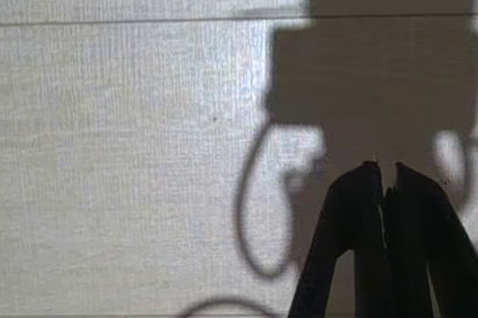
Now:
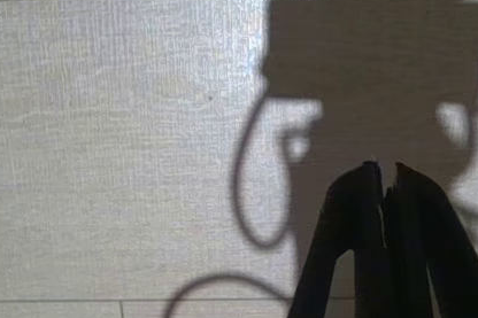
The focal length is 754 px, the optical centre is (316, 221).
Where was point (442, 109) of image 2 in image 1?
[439, 140]
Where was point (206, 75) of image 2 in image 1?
[210, 97]
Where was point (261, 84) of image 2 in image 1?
[264, 115]
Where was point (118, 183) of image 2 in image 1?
[125, 200]
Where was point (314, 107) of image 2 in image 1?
[315, 136]
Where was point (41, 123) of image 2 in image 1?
[52, 142]
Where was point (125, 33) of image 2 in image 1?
[134, 57]
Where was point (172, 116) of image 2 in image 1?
[178, 136]
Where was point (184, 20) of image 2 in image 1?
[190, 44]
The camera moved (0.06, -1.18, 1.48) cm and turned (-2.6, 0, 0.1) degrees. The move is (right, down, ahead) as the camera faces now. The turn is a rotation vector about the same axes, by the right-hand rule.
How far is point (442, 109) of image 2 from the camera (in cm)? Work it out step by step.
Same point in image 1: (439, 140)
Lens distortion: small
Corrected for the turn = (439, 140) rotated by (2.6, 0, -0.1) degrees = (440, 105)
Shift in y = 105 - 109 = -4 px, too small to triangulate
Estimated depth ≈ 46.2 cm
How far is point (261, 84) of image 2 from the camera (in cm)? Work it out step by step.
Same point in image 1: (264, 115)
Lens distortion: small
Corrected for the turn = (264, 115) rotated by (2.6, 0, -0.1) degrees = (263, 80)
Shift in y = 80 - 84 = -4 px, too small to triangulate
Estimated depth ≈ 46.0 cm
